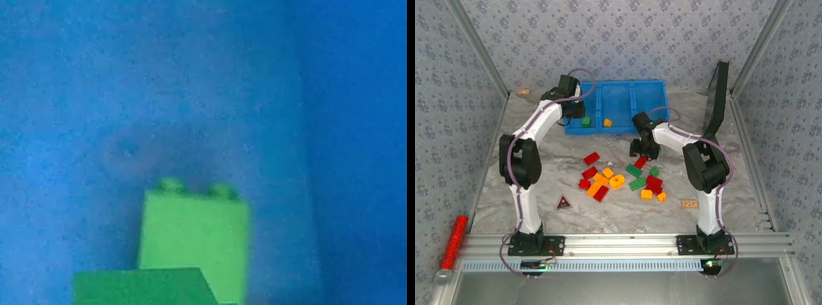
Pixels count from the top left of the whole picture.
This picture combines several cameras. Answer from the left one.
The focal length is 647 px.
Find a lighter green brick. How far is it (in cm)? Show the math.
Pixel: (196, 235)
Opposite edges: (141, 235), (249, 248)
Size in pixels = √((249 − 141)² + (248 − 235)²) = 109 px
Actual size ≈ 3.2 cm
Distance from the camera = focal length × actual size ÷ size in pixels = 647 × 3.2 ÷ 109 = 19.0 cm
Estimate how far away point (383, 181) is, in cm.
17.1
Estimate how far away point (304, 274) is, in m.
0.22
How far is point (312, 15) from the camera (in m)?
0.21
